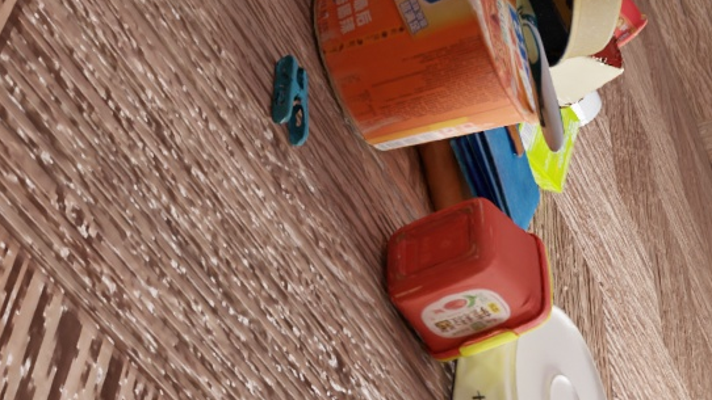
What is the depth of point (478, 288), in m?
0.73
